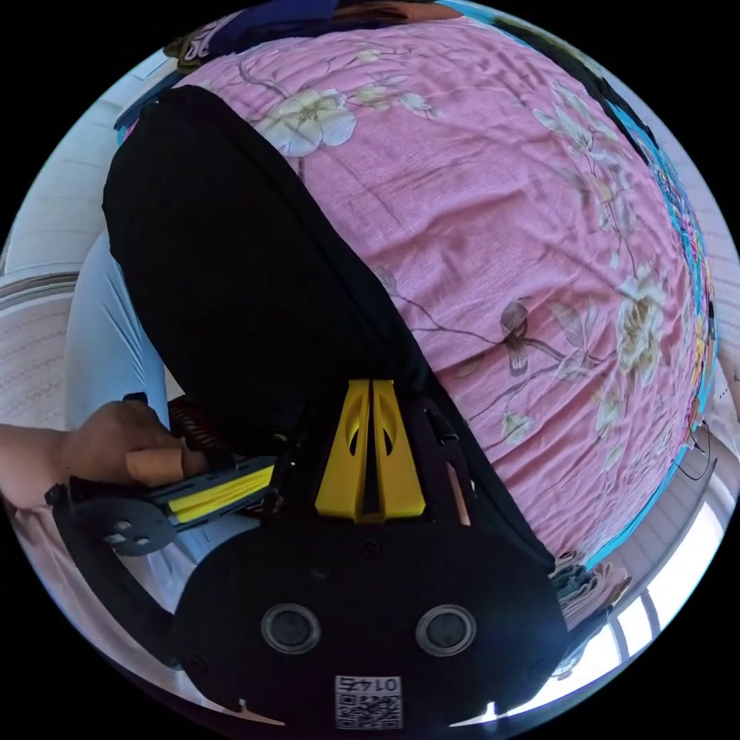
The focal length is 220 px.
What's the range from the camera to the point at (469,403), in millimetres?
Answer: 142 millimetres
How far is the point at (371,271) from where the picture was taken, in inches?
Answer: 4.7 inches
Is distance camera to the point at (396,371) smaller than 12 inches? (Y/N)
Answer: Y
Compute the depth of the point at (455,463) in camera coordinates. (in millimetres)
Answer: 72 millimetres
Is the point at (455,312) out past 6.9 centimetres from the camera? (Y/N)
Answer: Y
